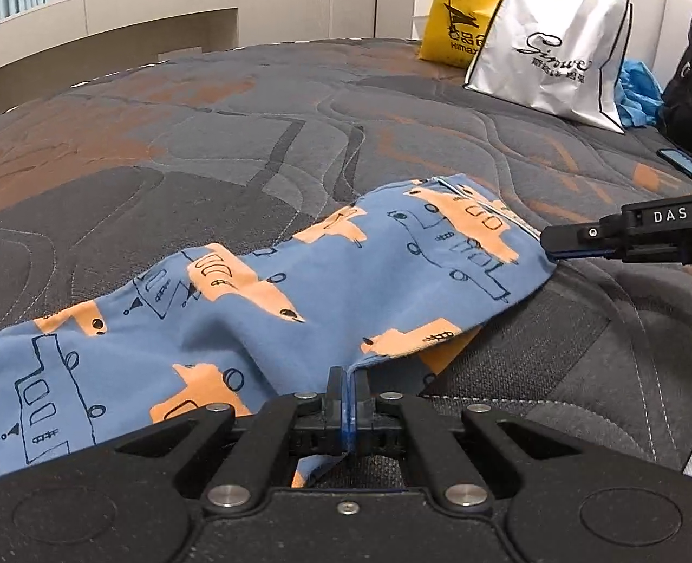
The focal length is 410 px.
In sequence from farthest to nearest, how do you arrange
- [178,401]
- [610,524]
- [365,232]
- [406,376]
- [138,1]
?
[138,1] > [365,232] > [406,376] > [178,401] > [610,524]

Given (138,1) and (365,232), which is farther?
(138,1)

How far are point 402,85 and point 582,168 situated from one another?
1.352 ft

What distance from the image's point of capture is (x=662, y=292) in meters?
0.27

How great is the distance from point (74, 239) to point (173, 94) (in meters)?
0.52

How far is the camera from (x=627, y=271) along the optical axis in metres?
0.29

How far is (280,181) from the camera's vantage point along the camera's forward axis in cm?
37.4

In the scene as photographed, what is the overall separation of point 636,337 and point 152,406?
29.2 centimetres

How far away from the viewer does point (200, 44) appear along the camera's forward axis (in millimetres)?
1824

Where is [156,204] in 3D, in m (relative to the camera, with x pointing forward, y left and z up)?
(0.337, 0.172, 0.070)

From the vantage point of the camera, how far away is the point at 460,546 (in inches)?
2.00

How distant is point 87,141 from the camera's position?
19.49 inches

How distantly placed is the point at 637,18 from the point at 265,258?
138.3 centimetres

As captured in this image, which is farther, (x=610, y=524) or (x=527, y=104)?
(x=527, y=104)

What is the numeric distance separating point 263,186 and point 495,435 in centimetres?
32.4

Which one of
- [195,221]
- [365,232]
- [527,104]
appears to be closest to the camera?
[365,232]

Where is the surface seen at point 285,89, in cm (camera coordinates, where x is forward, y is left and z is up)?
(67.6, 11.1, 34.9)

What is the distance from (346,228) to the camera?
253mm

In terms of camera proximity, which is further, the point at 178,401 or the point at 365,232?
the point at 365,232

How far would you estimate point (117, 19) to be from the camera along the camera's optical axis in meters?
1.21

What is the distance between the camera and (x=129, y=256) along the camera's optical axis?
27.8cm

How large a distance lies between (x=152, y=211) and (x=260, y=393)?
236mm

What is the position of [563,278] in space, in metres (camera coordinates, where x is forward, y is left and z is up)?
(0.274, -0.162, 0.003)
